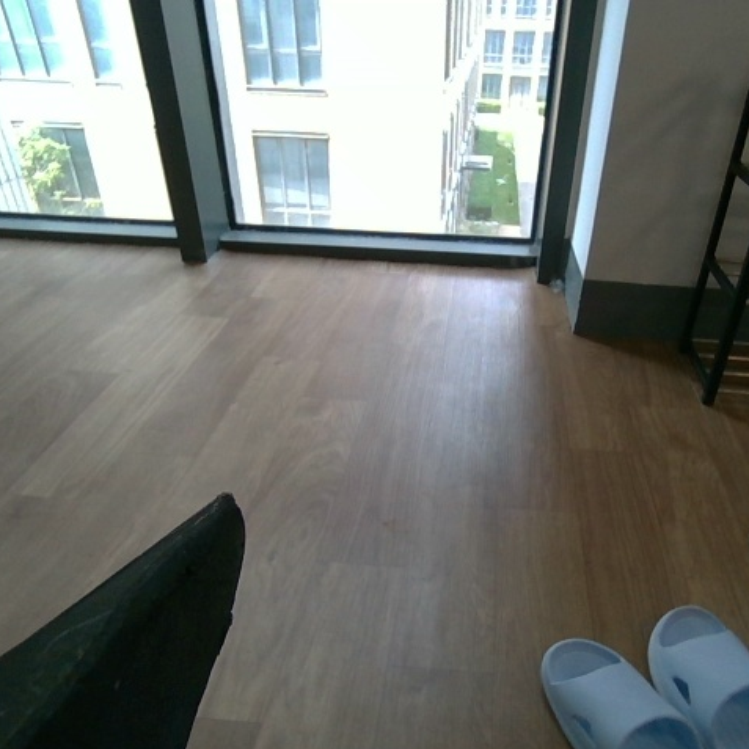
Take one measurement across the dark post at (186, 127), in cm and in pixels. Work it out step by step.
True size: about 14.4 cm
Endpoints: (155, 134), (212, 122)
Size in pixels = sqrt((212 - 155)^2 + (134 - 122)^2) = 58 px
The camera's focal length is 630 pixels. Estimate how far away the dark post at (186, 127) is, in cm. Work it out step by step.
Distance from the camera = focal length * true size / size in pixels = 630 * 14.4 / 58 = 156.4 cm
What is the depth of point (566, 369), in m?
1.104
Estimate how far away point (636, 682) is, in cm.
55.0
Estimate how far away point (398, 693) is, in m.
0.593
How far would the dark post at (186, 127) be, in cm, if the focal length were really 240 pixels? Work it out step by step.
Distance from the camera = focal length * true size / size in pixels = 240 * 14.4 / 58 = 59.6 cm
